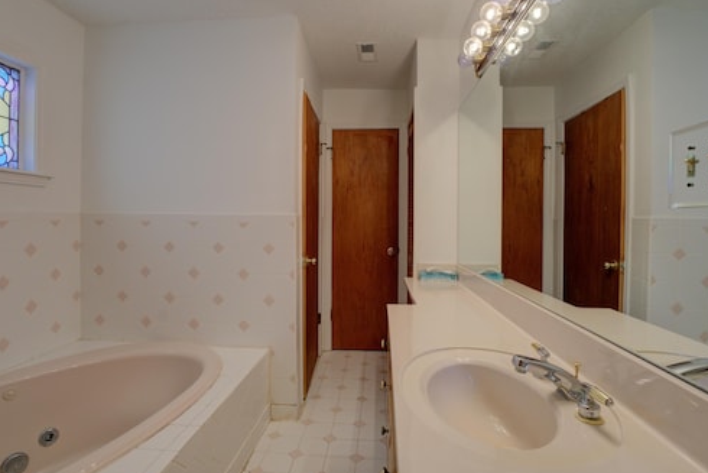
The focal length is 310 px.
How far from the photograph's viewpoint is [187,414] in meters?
1.22

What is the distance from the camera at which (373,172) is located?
2.63 metres

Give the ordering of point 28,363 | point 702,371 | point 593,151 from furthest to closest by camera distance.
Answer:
1. point 28,363
2. point 593,151
3. point 702,371

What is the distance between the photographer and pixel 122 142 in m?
1.82

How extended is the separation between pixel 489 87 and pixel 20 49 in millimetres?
2284

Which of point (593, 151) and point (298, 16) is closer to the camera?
point (593, 151)

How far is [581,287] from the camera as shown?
93cm

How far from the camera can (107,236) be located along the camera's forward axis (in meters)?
1.86

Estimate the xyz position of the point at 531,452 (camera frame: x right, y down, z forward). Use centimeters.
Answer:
(31, 37, 56)

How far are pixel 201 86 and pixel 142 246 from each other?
3.29ft

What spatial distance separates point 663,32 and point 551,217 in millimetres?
609

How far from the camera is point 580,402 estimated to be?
0.65m

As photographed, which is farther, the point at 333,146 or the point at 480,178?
the point at 333,146

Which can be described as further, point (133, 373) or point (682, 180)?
point (133, 373)

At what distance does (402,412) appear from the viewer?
67cm

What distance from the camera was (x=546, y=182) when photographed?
1119 millimetres

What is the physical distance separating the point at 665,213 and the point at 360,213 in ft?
6.85

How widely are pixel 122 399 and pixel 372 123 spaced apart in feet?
7.99

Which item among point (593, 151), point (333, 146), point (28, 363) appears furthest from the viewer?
point (333, 146)

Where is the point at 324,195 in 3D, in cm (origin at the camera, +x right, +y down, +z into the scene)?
(-25, -36, 267)

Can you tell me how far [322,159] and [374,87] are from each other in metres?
0.75

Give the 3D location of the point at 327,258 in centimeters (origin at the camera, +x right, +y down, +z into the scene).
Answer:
(-23, 17, 268)

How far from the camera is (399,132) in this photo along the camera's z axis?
2.63 meters
